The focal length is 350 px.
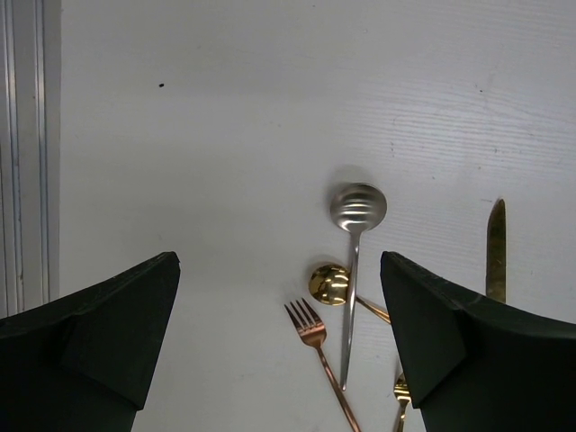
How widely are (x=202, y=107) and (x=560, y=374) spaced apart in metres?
0.31

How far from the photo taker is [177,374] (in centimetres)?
36.6

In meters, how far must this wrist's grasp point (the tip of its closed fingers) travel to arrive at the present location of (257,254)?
0.19

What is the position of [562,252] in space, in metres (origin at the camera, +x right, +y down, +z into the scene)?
(0.247, 0.028, 0.315)

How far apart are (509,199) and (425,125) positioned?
101 mm

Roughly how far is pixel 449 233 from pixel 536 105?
0.13 metres

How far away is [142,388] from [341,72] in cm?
27.5

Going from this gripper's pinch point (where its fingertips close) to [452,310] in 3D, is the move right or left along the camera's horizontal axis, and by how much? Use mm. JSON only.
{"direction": "right", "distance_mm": 44}

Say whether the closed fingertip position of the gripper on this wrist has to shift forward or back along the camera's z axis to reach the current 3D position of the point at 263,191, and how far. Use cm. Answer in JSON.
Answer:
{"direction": "forward", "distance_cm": 17.3}

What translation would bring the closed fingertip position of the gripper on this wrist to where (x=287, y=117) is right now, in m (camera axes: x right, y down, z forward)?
(0.003, -0.107, 0.160)

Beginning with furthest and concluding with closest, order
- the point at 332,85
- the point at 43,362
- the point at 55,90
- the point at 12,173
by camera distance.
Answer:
the point at 12,173 → the point at 55,90 → the point at 332,85 → the point at 43,362

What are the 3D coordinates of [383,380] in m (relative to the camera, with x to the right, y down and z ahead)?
(0.093, 0.159, 0.351)

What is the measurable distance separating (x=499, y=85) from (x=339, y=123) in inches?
5.39

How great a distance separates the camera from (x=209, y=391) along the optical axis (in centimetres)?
36.7

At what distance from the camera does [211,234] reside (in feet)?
1.09

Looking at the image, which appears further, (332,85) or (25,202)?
(25,202)

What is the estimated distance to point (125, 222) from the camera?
1.108 feet

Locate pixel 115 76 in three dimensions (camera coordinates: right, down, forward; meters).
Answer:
(-0.157, -0.130, 0.313)

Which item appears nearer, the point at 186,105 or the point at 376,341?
the point at 186,105

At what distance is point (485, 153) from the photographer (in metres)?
0.30

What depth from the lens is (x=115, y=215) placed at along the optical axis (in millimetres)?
337

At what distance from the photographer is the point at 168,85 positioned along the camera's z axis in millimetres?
311

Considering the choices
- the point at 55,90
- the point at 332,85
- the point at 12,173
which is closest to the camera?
the point at 332,85

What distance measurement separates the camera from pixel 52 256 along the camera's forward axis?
1.202 ft

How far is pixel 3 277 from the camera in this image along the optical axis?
1.261 ft

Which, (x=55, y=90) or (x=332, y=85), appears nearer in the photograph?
(x=332, y=85)

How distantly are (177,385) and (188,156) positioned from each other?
23.9 cm
